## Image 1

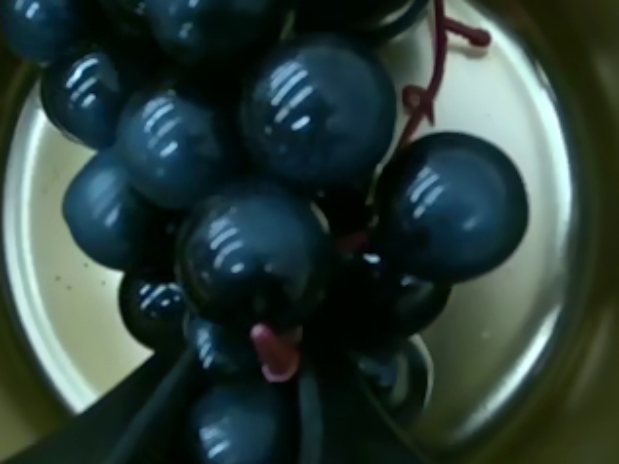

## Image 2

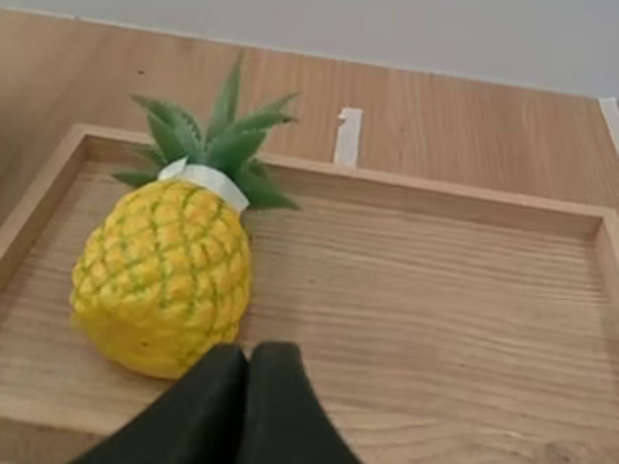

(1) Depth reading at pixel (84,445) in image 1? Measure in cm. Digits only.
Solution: 8.3
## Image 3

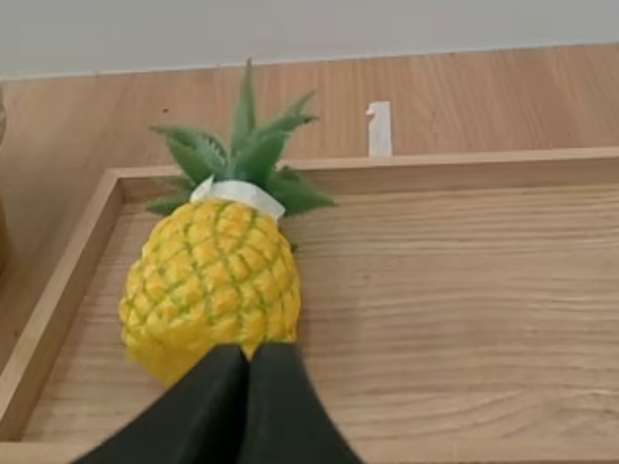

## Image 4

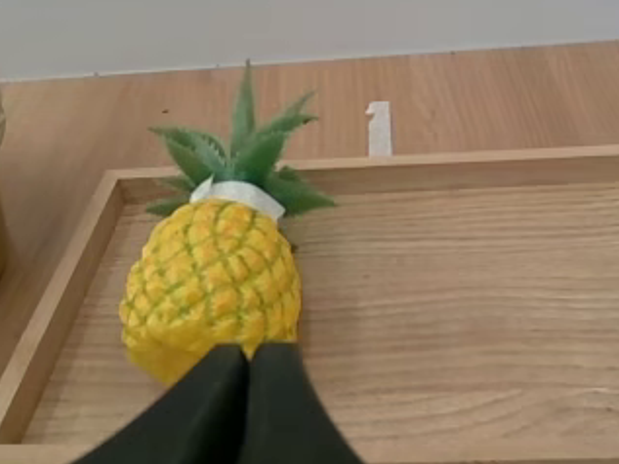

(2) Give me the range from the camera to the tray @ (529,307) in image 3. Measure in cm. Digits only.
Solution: 28.9
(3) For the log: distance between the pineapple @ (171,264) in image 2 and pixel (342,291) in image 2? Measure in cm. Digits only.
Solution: 9.7
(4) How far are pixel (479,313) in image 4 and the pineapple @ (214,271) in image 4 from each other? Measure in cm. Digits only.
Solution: 10.8
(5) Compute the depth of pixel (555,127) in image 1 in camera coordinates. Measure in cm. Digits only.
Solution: 14.6
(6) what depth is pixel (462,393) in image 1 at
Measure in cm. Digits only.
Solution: 15.2
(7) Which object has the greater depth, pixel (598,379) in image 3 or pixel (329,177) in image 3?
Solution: pixel (329,177) in image 3
